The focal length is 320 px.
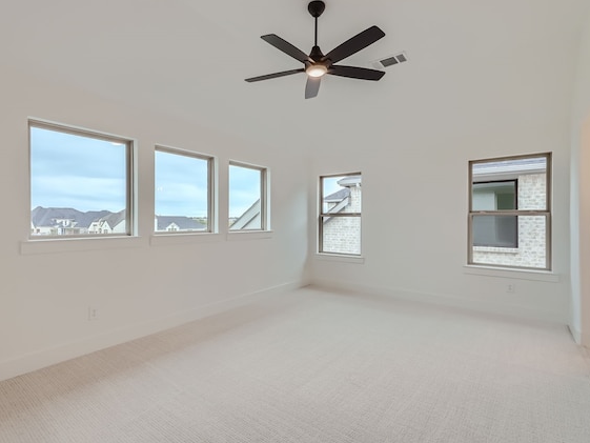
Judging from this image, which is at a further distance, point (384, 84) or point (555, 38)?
point (384, 84)

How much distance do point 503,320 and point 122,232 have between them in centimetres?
467

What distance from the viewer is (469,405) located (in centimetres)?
226

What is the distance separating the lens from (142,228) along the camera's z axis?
11.5 ft

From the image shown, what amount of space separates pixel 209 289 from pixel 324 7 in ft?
11.1

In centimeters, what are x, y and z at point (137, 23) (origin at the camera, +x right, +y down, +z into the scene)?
(-131, -164, 264)

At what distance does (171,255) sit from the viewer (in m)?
3.80

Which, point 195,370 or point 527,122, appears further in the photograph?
point 527,122

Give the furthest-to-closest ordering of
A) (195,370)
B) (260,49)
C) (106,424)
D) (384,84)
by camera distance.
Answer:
(384,84) > (260,49) > (195,370) > (106,424)

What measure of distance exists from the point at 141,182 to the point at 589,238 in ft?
15.2

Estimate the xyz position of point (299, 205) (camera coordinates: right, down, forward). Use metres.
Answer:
(0.07, -0.29, 5.92)

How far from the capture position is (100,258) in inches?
124

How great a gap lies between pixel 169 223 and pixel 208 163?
102 centimetres

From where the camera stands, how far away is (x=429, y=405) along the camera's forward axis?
7.40 feet

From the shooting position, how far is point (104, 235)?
10.8 ft

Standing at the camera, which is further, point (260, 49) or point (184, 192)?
point (184, 192)

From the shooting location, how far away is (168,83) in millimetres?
3343

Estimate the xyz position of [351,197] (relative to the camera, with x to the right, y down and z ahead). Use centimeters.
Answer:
(102, -44, 590)

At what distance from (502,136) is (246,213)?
3.71 metres

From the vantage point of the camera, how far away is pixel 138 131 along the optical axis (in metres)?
3.45

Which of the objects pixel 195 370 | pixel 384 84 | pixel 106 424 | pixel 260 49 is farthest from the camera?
pixel 384 84

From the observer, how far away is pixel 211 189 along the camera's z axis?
4.43m

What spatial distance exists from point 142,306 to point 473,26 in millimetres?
4266
